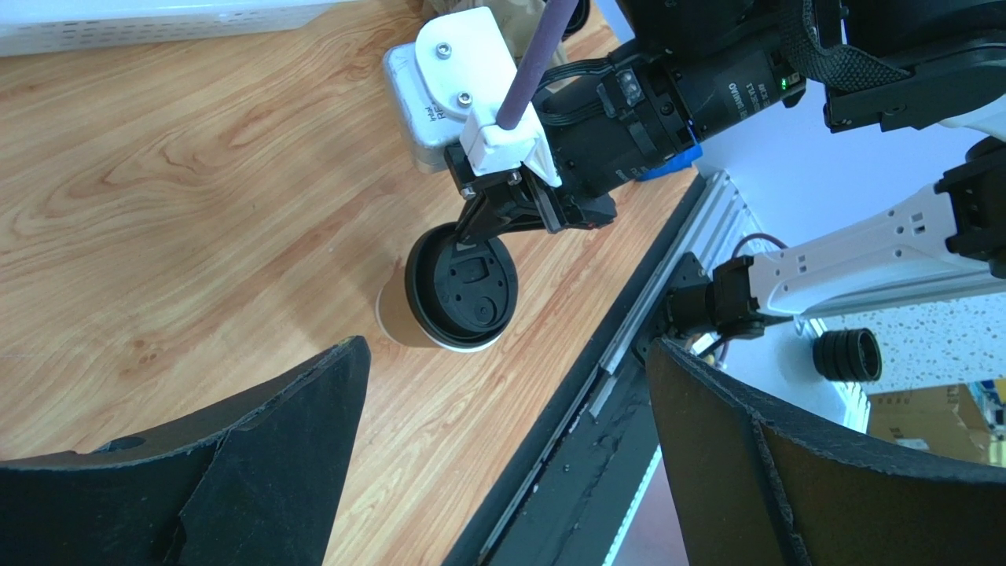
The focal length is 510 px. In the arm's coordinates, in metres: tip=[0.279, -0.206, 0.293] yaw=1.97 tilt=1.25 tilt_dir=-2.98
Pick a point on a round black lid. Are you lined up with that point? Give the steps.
Round black lid: pixel (459, 276)
Going straight down, the gripper lands at: (286, 405)
Gap right in the picture ≈ 0.075 m
Gap up in the picture ≈ 0.081 m
Picture right, in the arm's axes = (cos(yaw), sin(yaw)) = (cos(1.97), sin(1.97)) = (-0.389, 0.921)
Picture up, in the arm's axes = (-sin(yaw), cos(yaw)) = (-0.921, -0.389)
Move = gap right * picture right + gap up * picture up = 0.075 * (-0.389, 0.921) + 0.081 * (-0.921, -0.389) = (-0.104, 0.038) m
Goal = tip + move = (0.279, -0.206) + (-0.104, 0.038) = (0.175, -0.168) m
Distance to move = sqrt((-0.104)^2 + 0.038^2) = 0.111 m
Lined up (within 0.02 m)? 0.111 >= 0.02, so no
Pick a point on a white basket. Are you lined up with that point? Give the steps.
White basket: pixel (123, 26)
Going straight down, the gripper lands at: (286, 405)
Gap right in the picture ≈ -0.137 m
Gap up in the picture ≈ 0.223 m
Picture right, in the arm's axes = (cos(yaw), sin(yaw)) = (cos(1.97), sin(1.97)) = (-0.389, 0.921)
Picture up, in the arm's axes = (-sin(yaw), cos(yaw)) = (-0.921, -0.389)
Move = gap right * picture right + gap up * picture up = -0.137 * (-0.389, 0.921) + 0.223 * (-0.921, -0.389) = (-0.152, -0.213) m
Goal = tip + move = (0.279, -0.206) + (-0.152, -0.213) = (0.127, -0.419) m
Distance to move = sqrt((-0.152)^2 + (-0.213)^2) = 0.262 m
Lined up (within 0.02 m)? 0.262 >= 0.02, so no
